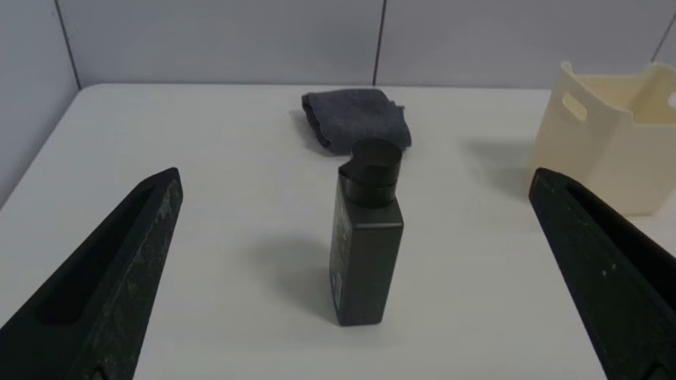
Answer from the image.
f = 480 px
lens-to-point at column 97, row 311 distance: 2.9 inches
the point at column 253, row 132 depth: 22.1 inches
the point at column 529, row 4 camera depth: 25.0 inches
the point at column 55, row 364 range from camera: 2.5 inches
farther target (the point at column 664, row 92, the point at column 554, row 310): the point at column 664, row 92
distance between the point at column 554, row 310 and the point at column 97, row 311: 15.0 inches
